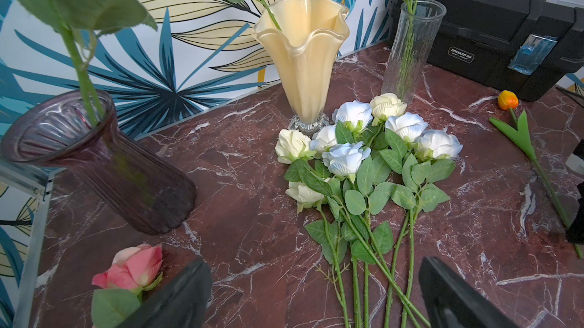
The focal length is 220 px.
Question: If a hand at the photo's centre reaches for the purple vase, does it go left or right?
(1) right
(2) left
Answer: 2

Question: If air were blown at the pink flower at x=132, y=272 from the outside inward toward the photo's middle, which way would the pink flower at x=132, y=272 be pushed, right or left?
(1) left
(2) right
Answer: 2

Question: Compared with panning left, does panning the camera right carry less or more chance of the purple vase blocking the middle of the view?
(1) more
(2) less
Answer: 2

